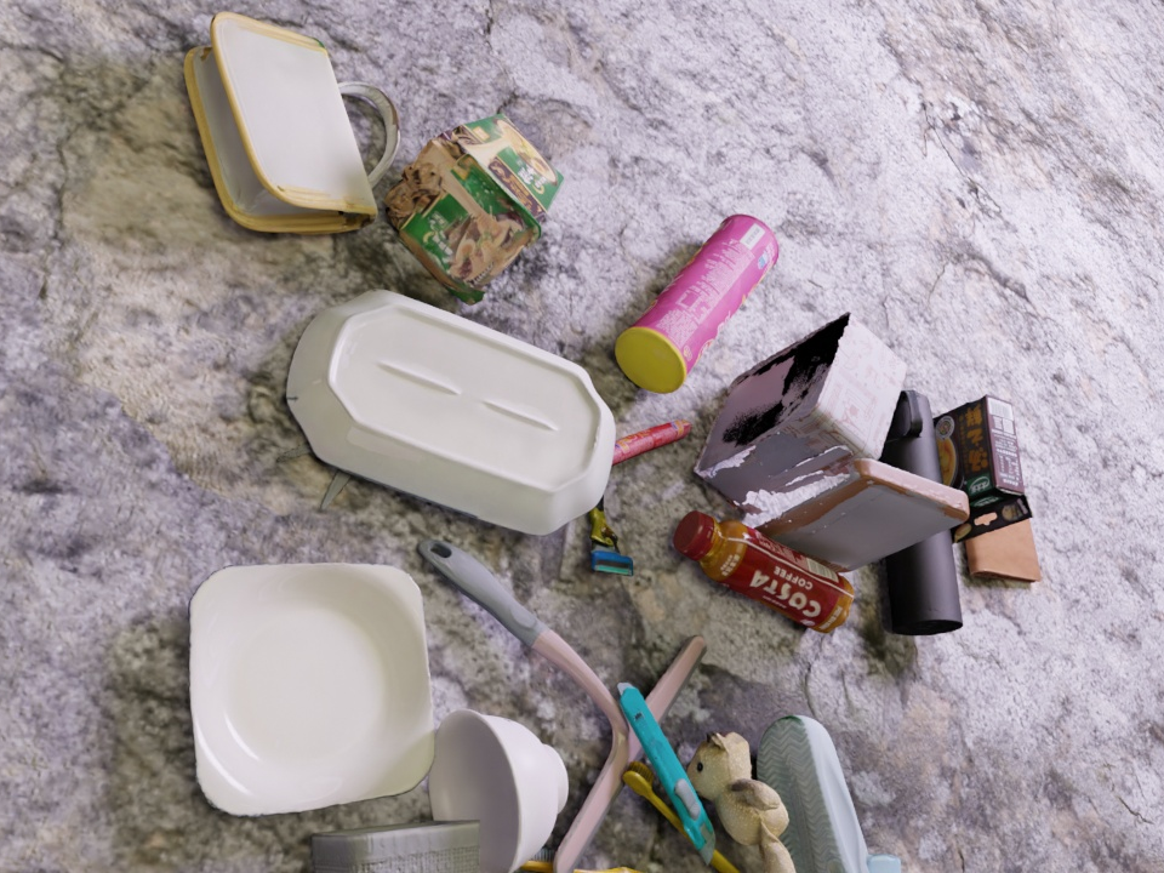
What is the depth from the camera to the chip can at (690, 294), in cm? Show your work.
Edges: (770, 227), (630, 381)
Physical size across the view ≈ 19.7 cm
Size in pixels = √((770 - 630)² + (381 - 227)²) = 208 px
Focal length ≈ 1110 px
Depth = focal length × physical size / size in pixels = 1110 × 19.7 / 208 = 105.1 cm
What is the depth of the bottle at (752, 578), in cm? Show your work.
Edges: (677, 525), (849, 612)
Physical size across the view ≈ 17.4 cm
Size in pixels = √((849 - 677)² + (612 - 525)²) = 193 px
Depth = focal length × physical size / size in pixels = 1110 × 17.4 / 193 = 100.1 cm
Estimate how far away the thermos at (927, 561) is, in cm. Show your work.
Edges: (903, 390), (932, 634)
Physical size across the view ≈ 24.8 cm
Size in pixels = √((932 - 903)² + (634 - 390)²) = 246 px
Depth = focal length × physical size / size in pixels = 1110 × 24.8 / 246 = 111.9 cm
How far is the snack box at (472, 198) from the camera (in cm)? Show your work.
Edges: (528, 140), (418, 260)
Physical size across the view ≈ 13.7 cm
Size in pixels = √((528 - 418)² + (260 - 140)²) = 163 px
Depth = focal length × physical size / size in pixels = 1110 × 13.7 / 163 = 93.3 cm
